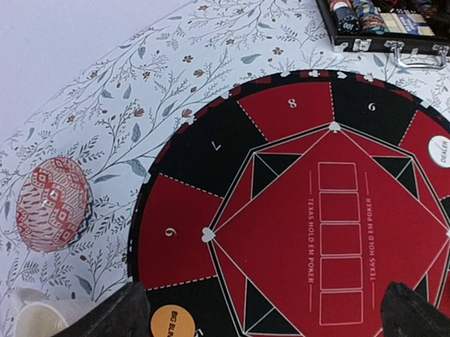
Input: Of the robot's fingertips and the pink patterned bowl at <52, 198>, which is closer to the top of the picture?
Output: the pink patterned bowl at <52, 198>
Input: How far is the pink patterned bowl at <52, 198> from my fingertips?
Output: 347 mm
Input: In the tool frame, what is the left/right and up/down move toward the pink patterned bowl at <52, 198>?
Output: 276 mm to the left; 93 mm down
